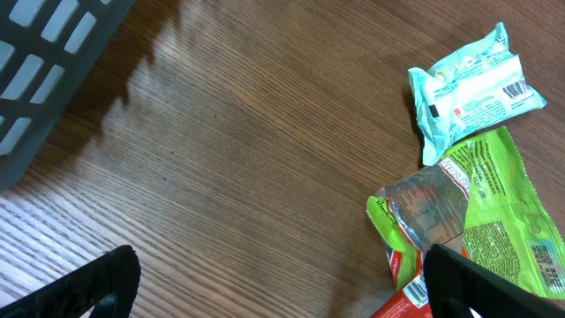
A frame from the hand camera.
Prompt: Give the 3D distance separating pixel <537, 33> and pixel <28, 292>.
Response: 49.7 cm

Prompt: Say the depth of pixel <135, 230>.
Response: 22.9 cm

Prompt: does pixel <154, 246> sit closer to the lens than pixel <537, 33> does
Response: yes

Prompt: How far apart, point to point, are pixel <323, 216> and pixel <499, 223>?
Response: 14.7 cm

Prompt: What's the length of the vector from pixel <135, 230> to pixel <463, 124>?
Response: 27.8 cm

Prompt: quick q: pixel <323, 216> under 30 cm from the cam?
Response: yes

